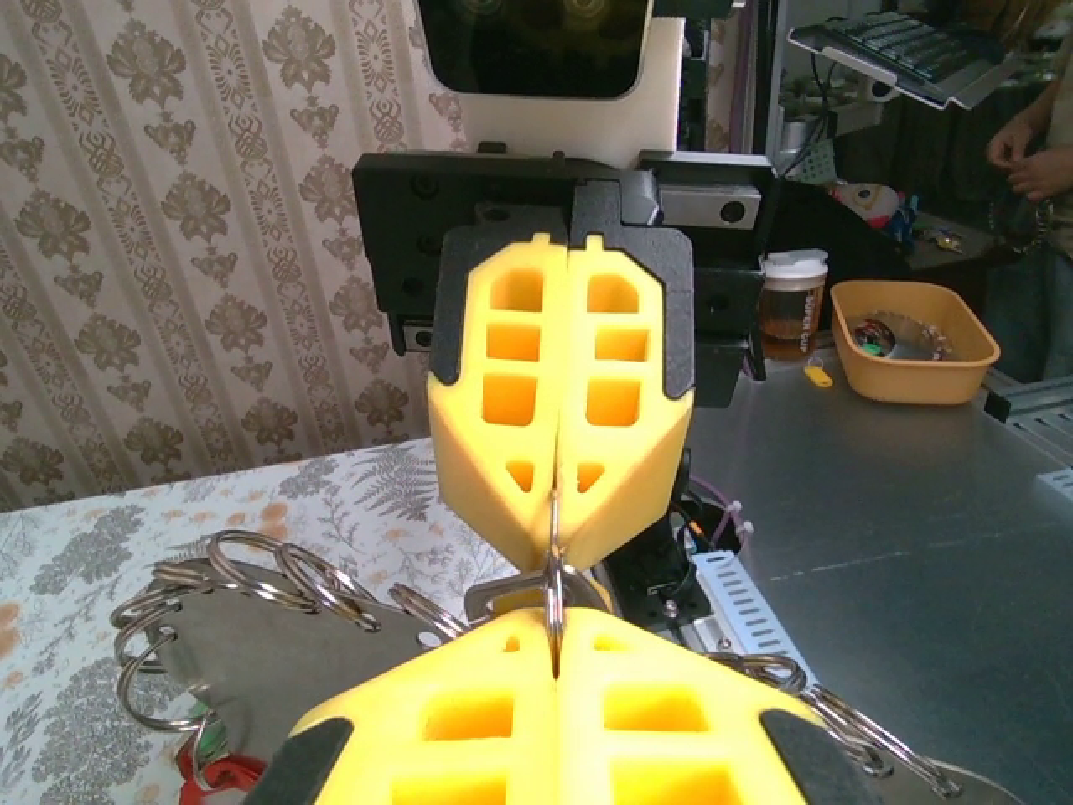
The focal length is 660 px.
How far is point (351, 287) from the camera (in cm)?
75.8
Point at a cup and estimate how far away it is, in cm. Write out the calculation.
Position in the image: (795, 275)
Edge pixels: (787, 360), (796, 250)
Apparent size = √((796 − 787)² + (360 − 250)²) = 110 px
Actual size ≈ 14.5 cm
Distance = focal length × actual size ÷ apparent size = 660 × 14.5 ÷ 110 = 87.0 cm
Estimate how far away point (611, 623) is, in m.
0.08
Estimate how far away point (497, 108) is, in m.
0.15
